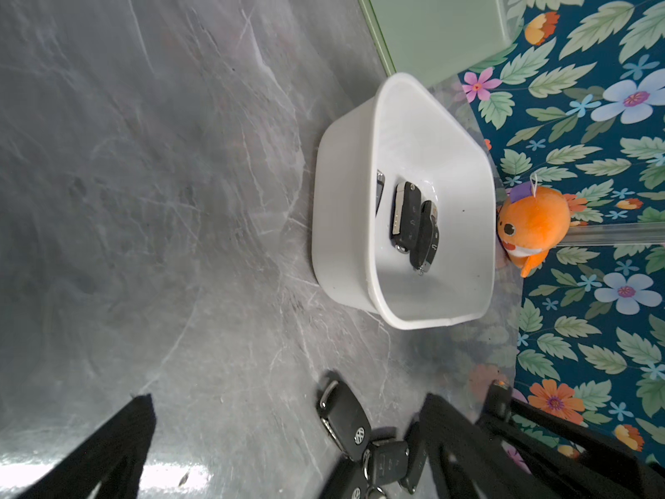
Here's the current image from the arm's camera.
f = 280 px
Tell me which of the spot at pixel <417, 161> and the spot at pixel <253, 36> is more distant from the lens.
The spot at pixel <417, 161>

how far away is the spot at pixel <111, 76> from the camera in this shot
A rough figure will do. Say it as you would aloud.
Five inches

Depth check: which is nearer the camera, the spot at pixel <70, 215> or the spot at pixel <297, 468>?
The spot at pixel <70, 215>

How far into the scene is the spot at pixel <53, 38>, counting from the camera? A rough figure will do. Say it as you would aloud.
Four inches

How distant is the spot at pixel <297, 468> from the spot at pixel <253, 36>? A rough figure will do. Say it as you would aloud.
Eleven inches

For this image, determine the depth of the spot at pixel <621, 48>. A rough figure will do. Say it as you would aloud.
Seventeen inches

